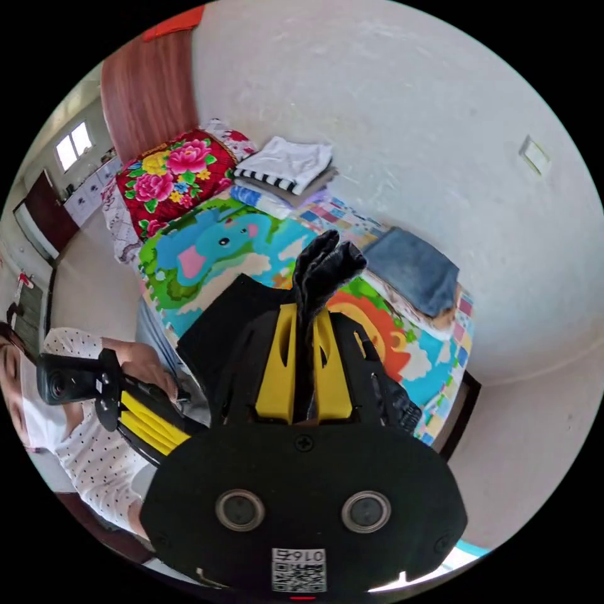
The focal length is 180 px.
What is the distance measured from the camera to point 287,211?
2.657 feet

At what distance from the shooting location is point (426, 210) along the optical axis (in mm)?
631

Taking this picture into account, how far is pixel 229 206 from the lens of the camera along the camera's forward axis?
85.4 cm

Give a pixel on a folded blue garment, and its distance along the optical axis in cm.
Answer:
(412,268), 61.8 cm

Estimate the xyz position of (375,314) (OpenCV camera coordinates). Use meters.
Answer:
(0.271, 0.027, 0.639)

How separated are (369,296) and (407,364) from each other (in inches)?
11.81

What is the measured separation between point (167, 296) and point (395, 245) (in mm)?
996

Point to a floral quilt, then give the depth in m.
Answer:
(168, 173), 0.678 m

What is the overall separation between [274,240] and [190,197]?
1.979 feet

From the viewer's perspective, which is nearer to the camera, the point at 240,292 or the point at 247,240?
the point at 240,292

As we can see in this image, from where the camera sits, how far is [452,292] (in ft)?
1.83

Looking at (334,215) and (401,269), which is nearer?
(401,269)

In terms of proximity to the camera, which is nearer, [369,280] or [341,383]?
[341,383]

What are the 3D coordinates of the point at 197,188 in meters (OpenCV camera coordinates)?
(-0.618, -0.689, 0.778)

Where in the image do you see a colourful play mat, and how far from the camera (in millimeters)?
(207, 252), 708 millimeters

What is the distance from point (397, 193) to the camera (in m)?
0.68

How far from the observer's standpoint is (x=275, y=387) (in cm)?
6.7

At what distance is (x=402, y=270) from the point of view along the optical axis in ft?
2.03

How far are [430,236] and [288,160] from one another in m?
0.80

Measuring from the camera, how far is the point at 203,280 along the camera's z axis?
25.44 inches
